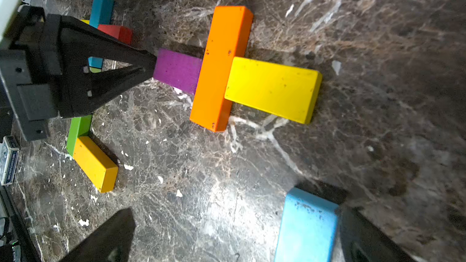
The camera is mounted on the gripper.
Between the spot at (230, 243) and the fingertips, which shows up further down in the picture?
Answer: the spot at (230, 243)
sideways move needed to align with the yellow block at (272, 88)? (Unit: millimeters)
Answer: right: 24 millimeters
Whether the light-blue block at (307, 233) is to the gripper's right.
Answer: yes
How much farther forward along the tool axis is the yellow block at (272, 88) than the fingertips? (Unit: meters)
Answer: around 0.06 meters
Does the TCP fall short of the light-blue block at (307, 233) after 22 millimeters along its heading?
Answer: no
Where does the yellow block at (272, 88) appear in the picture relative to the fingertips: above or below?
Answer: above
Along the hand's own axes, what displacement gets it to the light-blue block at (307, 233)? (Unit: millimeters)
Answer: right: 41 millimeters, down: 24 millimeters, forward: 10 millimeters
